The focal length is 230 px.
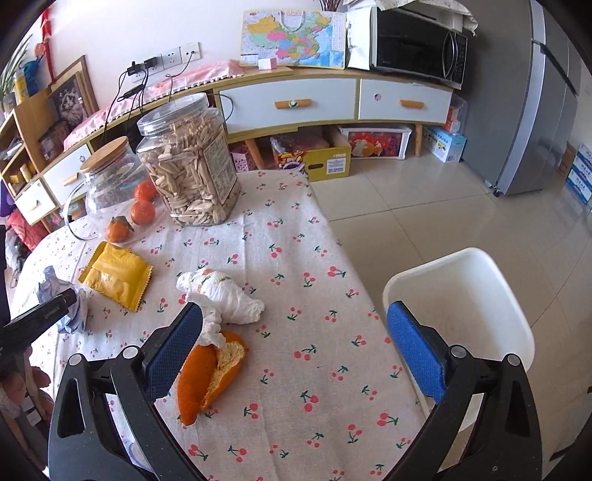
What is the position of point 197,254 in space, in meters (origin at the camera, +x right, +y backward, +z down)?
(-0.115, -0.248, 0.014)

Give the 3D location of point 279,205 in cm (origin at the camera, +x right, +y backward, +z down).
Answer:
(-2.2, -29.3, -4.7)

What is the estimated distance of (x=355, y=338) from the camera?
0.183 meters

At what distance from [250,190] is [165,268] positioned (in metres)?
0.157

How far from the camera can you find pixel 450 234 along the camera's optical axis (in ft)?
2.149

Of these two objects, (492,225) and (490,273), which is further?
(492,225)

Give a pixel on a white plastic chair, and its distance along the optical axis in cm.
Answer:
[481, 296], 28.9 cm

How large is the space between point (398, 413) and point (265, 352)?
12.7 cm

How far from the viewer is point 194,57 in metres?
0.654

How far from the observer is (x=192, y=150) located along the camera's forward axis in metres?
0.201

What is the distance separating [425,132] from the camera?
39.48 inches

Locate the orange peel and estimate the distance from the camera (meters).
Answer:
(207, 374), 0.154 meters

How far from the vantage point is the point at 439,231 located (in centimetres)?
66.4

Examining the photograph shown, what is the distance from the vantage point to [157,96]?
0.555 metres

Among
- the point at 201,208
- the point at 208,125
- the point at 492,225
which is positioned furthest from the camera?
the point at 492,225

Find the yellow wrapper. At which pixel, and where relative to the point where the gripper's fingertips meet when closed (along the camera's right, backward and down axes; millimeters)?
(116, 276), offset (-217, -81, 5)

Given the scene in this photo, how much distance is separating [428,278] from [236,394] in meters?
0.289

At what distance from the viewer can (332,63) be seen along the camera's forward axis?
2.259 feet

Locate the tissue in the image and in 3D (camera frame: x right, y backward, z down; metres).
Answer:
(222, 296), at (-0.062, -0.182, 0.046)

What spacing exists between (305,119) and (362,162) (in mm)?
334
